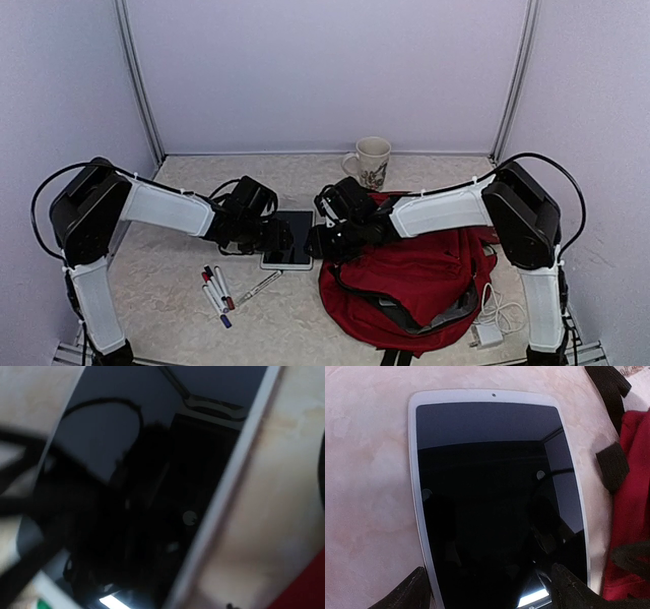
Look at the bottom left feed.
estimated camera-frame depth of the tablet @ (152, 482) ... 5.0 inches
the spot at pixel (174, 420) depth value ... 5.0 inches
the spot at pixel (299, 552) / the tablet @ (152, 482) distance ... 2.9 inches
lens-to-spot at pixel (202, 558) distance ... 4.5 inches
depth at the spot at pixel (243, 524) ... 4.3 inches
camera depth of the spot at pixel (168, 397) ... 5.1 inches
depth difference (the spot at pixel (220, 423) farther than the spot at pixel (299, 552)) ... 0.8 inches
